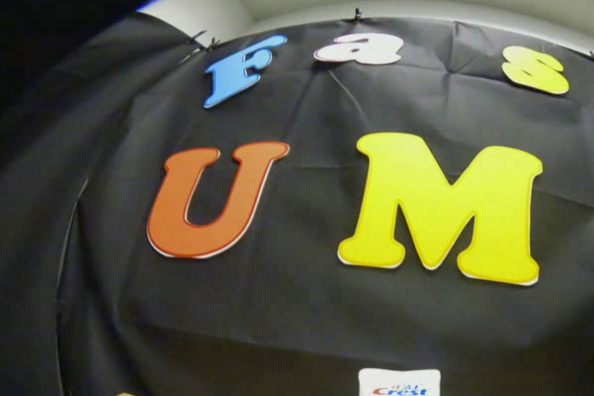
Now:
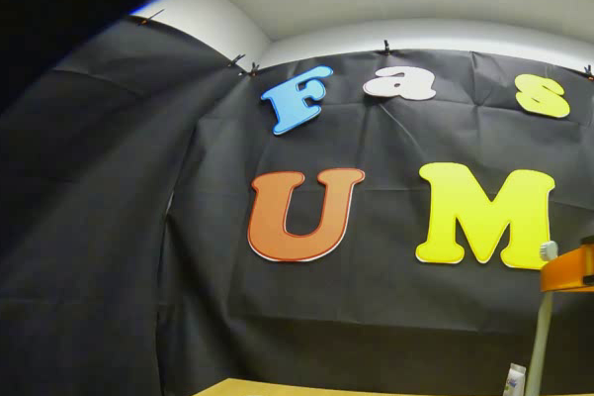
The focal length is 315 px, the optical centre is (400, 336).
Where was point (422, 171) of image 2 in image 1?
[361, 143]
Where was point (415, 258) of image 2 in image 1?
[337, 259]
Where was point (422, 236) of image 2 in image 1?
[349, 228]
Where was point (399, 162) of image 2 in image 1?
[336, 133]
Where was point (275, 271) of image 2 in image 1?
[169, 270]
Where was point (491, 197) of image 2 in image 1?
[452, 179]
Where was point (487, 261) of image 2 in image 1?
[437, 268]
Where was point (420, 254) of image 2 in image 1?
[344, 254]
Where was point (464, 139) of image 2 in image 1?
[425, 107]
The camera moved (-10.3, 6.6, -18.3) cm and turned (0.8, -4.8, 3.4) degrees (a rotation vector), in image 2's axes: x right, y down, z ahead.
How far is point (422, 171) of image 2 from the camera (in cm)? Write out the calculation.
Match in image 1: (361, 143)
Lens distortion: too large to triangulate
Depth ≈ 66.0 cm
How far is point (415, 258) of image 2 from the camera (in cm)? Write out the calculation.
Match in image 1: (337, 259)
Lens distortion: too large to triangulate
Depth ≈ 67.1 cm
